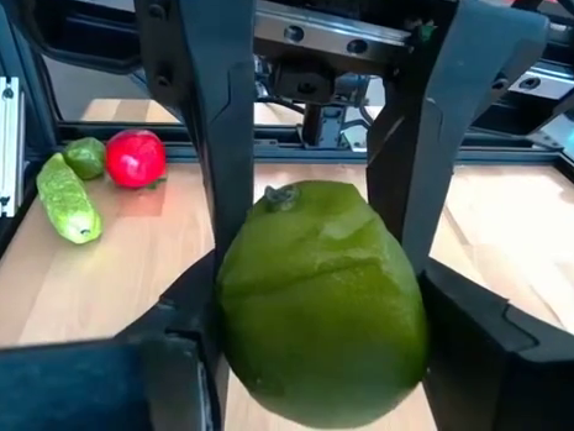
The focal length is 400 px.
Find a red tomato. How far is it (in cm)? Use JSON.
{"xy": [133, 147], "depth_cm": 45.5}
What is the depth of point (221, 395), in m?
0.067
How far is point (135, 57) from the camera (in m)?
0.130
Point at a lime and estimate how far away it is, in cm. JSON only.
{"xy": [321, 294], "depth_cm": 7.3}
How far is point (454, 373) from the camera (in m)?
0.073
